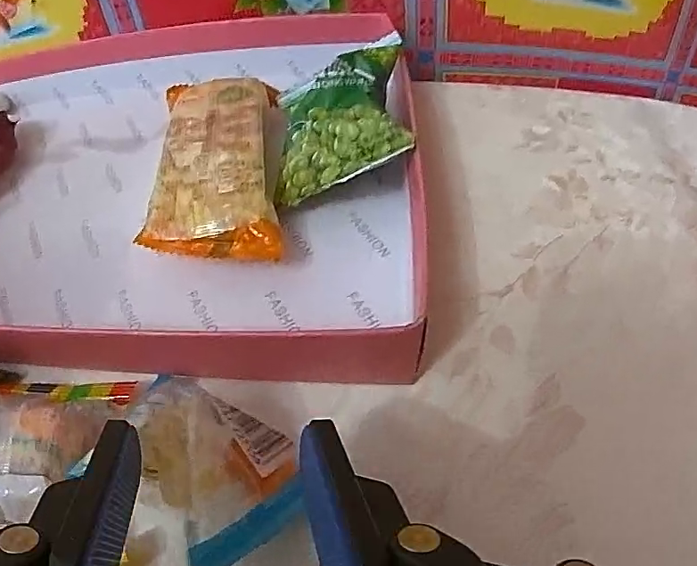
Input: Okay, the spot at pixel (431, 92) versus the spot at pixel (4, 436): which one's closer to the camera?
(A) the spot at pixel (431, 92)
(B) the spot at pixel (4, 436)
Output: B
Input: how far apart the spot at pixel (585, 435) and the spot at pixel (436, 108)
(A) 0.161 metres
(B) 0.058 metres
(C) 0.097 metres
Output: A
Input: Which one is less deep in the scene, the spot at pixel (205, 4) or the spot at pixel (223, 265)?
(A) the spot at pixel (223, 265)
(B) the spot at pixel (205, 4)
Output: A
Input: Figure out the depth difference between the spot at pixel (49, 216) and the closer spot at pixel (585, 435)
(A) 0.060 metres
(B) 0.193 metres
(C) 0.107 metres
(D) 0.348 metres
Output: A
Input: What's the depth of the spot at pixel (436, 108) in this frame?
(A) 0.525 metres
(B) 0.168 metres
(C) 0.359 metres
(D) 0.245 metres
Output: D
